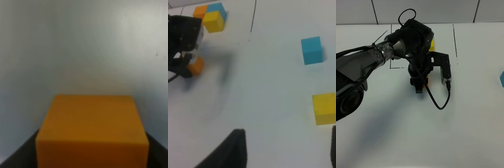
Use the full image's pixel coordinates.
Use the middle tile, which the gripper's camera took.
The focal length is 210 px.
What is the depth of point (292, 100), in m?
0.411
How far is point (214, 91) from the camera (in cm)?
46.6
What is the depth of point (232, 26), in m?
0.596
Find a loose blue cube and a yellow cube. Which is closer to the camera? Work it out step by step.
Loose blue cube: pixel (312, 50), depth ≈ 43.1 cm
Yellow cube: pixel (326, 108), depth ≈ 35.4 cm
Compare the depths: 35.4 < 43.1
Answer: yellow cube
